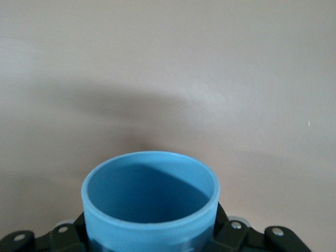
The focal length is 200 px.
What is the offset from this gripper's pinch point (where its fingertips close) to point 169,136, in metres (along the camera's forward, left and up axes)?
(0.126, -0.012, 0.046)

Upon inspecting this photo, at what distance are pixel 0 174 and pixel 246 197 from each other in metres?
0.364

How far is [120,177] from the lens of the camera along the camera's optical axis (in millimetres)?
144

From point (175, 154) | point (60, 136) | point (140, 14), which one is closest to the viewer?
point (175, 154)

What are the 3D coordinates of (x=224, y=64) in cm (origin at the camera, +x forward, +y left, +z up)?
(27.8, -7.6, 8.5)

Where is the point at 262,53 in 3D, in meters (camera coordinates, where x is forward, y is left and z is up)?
(0.275, -0.127, 0.100)

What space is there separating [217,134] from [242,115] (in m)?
0.044

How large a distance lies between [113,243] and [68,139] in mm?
235

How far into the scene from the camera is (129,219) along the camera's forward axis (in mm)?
156

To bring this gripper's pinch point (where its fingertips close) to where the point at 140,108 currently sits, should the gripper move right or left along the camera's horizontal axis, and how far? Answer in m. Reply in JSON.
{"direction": "left", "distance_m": 0.030}

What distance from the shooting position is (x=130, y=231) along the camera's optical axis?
0.087m

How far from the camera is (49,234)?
109mm

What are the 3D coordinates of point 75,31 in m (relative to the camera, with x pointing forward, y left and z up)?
(0.272, 0.126, 0.128)

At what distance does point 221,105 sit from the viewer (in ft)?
0.934

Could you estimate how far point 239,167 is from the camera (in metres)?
0.296

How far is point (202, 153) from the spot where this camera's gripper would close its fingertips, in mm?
144

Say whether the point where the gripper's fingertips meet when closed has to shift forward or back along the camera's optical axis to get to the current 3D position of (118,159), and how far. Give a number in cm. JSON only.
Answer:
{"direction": "back", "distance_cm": 2.2}

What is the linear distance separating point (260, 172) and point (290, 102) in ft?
0.356

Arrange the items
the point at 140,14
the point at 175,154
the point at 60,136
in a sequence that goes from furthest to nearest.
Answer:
the point at 60,136
the point at 140,14
the point at 175,154

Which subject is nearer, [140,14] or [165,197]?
[165,197]

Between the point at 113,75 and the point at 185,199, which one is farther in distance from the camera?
the point at 113,75

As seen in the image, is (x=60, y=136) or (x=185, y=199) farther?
(x=60, y=136)

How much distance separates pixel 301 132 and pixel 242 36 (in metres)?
0.160

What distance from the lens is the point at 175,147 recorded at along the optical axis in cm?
29.2

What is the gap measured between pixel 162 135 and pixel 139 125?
0.117ft

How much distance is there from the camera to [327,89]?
282 mm

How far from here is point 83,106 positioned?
0.285 m
